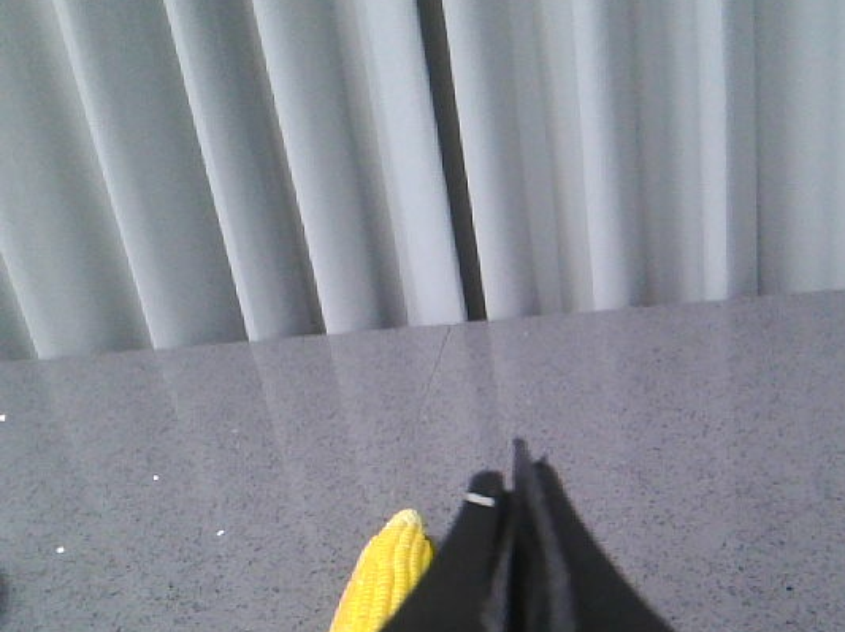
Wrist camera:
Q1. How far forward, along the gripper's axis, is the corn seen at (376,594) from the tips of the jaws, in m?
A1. approximately 0.207 meters

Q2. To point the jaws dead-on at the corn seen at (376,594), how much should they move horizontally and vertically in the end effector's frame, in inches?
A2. left 2.6 inches, down 7.4 inches

